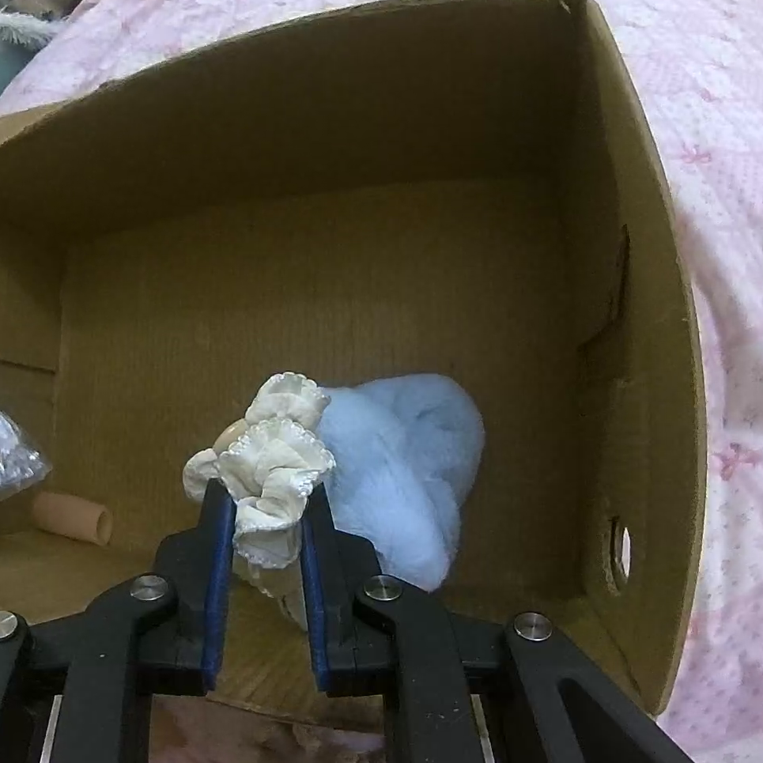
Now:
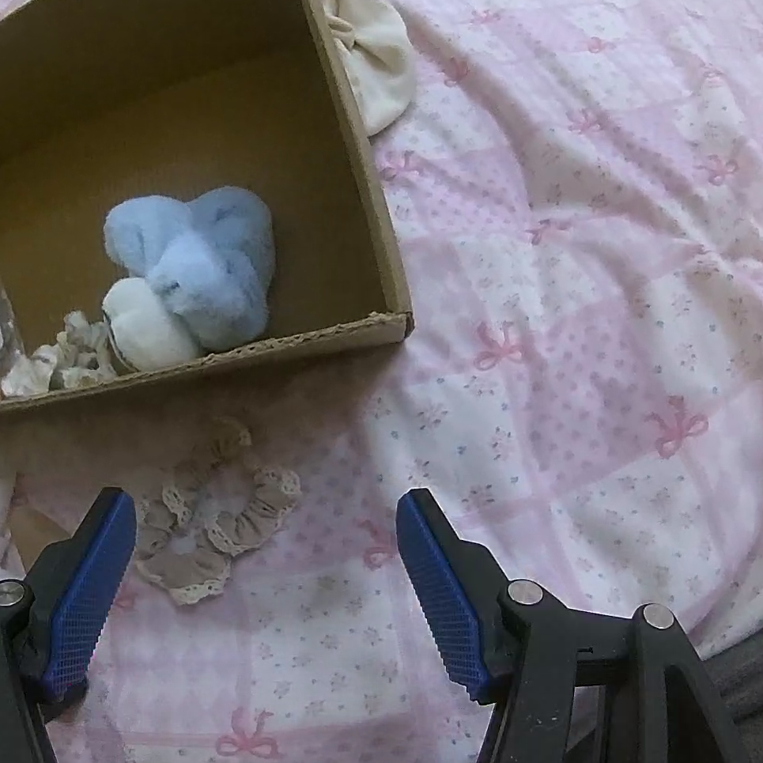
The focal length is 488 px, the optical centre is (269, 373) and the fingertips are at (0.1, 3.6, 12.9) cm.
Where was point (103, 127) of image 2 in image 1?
[261, 221]
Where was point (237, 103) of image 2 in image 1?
[448, 241]
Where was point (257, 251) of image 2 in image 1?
[462, 478]
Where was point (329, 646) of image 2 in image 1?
out of view
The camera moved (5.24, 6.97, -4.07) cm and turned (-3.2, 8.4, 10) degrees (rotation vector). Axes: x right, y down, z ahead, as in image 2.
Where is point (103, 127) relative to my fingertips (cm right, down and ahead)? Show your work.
Same point in image 1: (261, 221)
Lens distortion: too large to triangulate
Depth by eye ≈ 25.9 cm
Right of the camera ≈ -10.2 cm
Down from the camera ≈ -15.1 cm
Offset = (right, down, depth) − fingertips = (-10.2, -15.1, 25.9) − (0.1, 3.6, 12.9) = (-10.3, -18.7, 13.0) cm
Is that point where the fingertips would close? no
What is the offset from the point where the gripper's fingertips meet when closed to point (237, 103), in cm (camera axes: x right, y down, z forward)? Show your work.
Same point in image 1: (448, 241)
Lens distortion: too large to triangulate
Depth by eye ≈ 23.5 cm
Right of the camera ≈ -1.7 cm
Down from the camera ≈ -14.7 cm
Offset = (right, down, depth) − fingertips = (-1.7, -14.7, 23.5) − (0.1, 3.6, 12.9) = (-1.8, -18.3, 10.6) cm
Is that point where the fingertips would close? no
